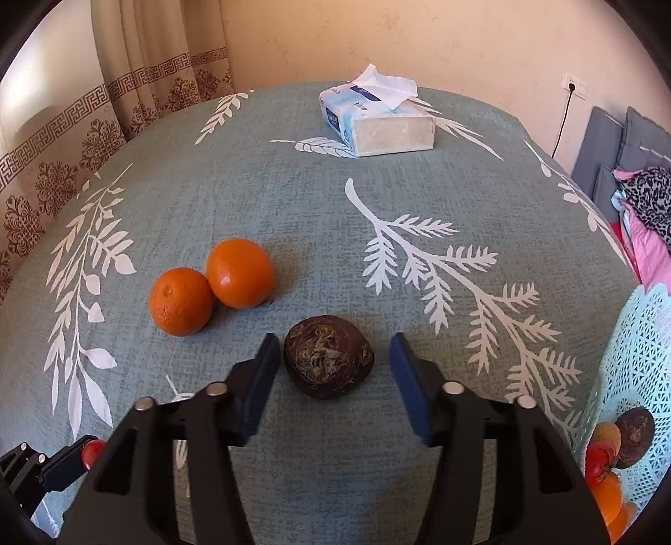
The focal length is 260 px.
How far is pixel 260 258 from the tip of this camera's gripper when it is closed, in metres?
0.060

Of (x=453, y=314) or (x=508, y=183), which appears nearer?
(x=453, y=314)

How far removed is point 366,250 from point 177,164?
269 mm

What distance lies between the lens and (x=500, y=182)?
0.670 ft

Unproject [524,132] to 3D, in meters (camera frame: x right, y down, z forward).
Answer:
(0.315, -0.236, 0.287)

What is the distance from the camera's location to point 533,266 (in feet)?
0.480

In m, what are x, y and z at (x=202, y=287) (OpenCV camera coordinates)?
(-0.069, 0.006, 0.125)

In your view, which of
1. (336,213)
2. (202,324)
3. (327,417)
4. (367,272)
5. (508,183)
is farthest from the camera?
(508,183)

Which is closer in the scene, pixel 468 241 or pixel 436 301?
pixel 436 301

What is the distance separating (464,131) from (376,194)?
20.9 centimetres

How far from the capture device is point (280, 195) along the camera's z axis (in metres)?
0.200

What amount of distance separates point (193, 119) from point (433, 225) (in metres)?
0.430

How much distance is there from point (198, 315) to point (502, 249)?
200 millimetres

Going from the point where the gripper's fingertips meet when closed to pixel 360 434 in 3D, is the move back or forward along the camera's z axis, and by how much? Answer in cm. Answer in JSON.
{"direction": "back", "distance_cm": 3.0}

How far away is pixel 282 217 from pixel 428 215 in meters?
0.108

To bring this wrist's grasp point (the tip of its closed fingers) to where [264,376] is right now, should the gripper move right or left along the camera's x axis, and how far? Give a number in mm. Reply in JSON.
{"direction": "left", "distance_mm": 27}

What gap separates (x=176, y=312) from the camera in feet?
0.376

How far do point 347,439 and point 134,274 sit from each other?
192 mm

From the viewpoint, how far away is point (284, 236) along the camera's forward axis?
0.567ft

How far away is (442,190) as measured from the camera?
195mm

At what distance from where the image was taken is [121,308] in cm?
14.4

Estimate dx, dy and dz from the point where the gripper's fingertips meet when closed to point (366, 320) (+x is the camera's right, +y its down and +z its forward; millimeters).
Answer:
(17, -13, 4)

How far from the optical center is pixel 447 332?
12.6 centimetres

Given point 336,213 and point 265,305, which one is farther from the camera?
point 336,213

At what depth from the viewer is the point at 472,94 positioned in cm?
74.2

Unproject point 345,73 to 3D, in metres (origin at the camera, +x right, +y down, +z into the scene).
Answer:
(0.049, -0.766, 0.761)

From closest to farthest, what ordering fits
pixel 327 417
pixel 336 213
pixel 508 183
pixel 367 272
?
pixel 327 417
pixel 367 272
pixel 336 213
pixel 508 183
